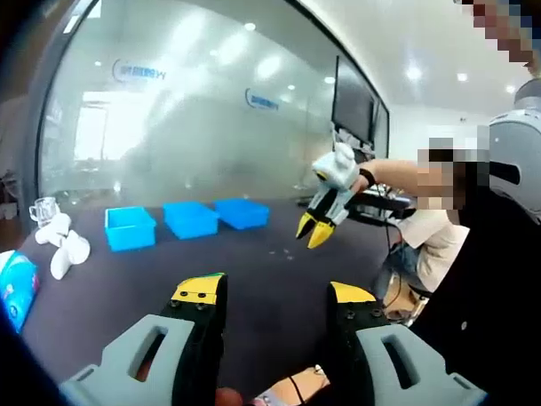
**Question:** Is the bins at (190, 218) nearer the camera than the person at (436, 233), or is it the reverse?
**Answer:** bins

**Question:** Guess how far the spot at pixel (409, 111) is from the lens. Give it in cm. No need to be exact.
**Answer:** 258

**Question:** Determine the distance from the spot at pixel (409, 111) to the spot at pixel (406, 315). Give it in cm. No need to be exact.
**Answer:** 353

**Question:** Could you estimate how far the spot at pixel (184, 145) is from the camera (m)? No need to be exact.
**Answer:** 0.69

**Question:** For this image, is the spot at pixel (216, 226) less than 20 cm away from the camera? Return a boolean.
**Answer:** false

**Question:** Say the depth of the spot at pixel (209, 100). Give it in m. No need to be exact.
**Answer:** 0.70

